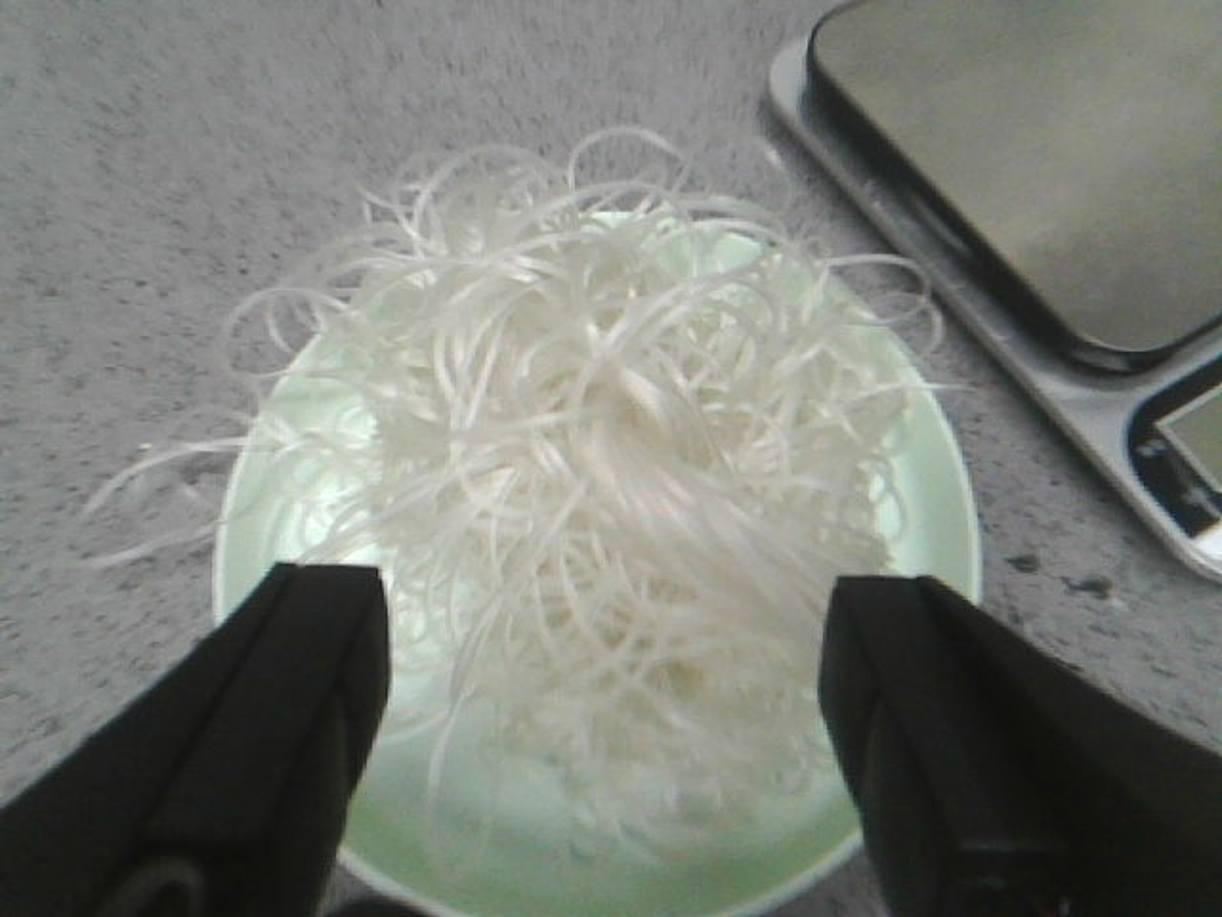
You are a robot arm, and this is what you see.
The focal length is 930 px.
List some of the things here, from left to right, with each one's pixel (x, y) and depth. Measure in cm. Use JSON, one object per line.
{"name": "light green plate", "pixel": [512, 847], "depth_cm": 20.4}
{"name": "white stringy fiber pile", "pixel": [613, 455], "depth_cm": 17.3}
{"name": "silver digital scale", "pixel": [1053, 169], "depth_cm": 25.7}

